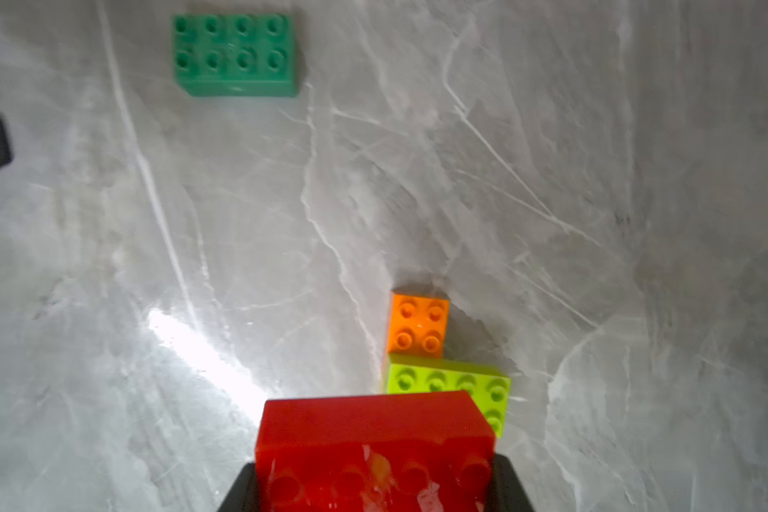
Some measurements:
<question>From the viewpoint of the camera, is the lime green brick near (416, 375) to the right or left of the dark green lego brick near (234, 53)?
[1] left
[2] right</question>
<answer>2</answer>
<question>If the robot picked up the orange brick near (420, 315), which horizontal direction would it need to carry it to reach the dark green lego brick near (234, 53)?
[1] right
[2] left</question>
<answer>2</answer>
<question>Which direction on screen, down or up, brings the orange brick near (420, 315) to the dark green lego brick near (234, 53)?
[1] up
[2] down</question>
<answer>1</answer>
<question>After the gripper moves 4 inches in its pointing direction, are the fingertips beyond the point level with the dark green lego brick near (234, 53)?
[1] Yes
[2] No</question>
<answer>2</answer>
<question>If the robot picked up the dark green lego brick near (234, 53) and carried it over to the lime green brick near (416, 375), would it move up or down in the image?
[1] up
[2] down</question>
<answer>2</answer>
